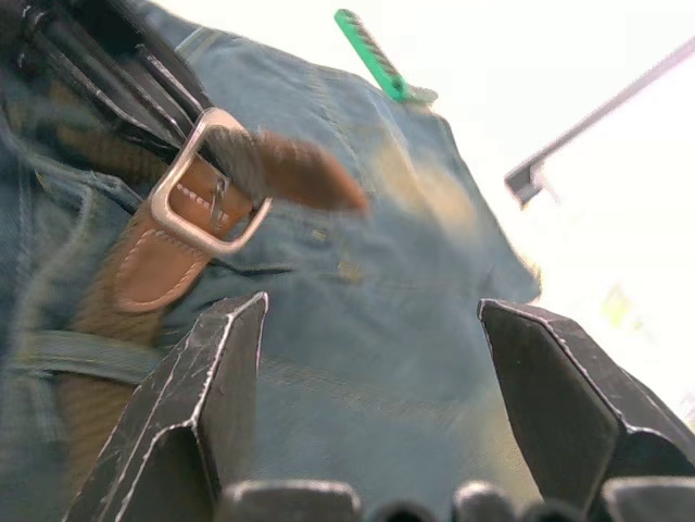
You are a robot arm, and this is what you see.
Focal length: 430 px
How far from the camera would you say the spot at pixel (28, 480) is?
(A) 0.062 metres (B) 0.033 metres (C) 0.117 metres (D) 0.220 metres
(C)

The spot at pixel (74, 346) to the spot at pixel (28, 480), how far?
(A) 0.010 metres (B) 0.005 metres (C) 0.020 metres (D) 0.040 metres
(D)

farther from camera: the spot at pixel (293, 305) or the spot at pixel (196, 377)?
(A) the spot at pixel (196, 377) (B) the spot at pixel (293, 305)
(B)

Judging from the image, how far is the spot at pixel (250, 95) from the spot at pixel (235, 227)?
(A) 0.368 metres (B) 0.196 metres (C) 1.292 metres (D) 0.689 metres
(B)

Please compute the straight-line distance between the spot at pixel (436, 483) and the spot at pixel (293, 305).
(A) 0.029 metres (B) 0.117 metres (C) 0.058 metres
(B)

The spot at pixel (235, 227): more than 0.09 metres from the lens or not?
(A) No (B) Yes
(B)

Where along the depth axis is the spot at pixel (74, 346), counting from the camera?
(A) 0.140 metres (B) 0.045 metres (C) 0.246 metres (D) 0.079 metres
(A)

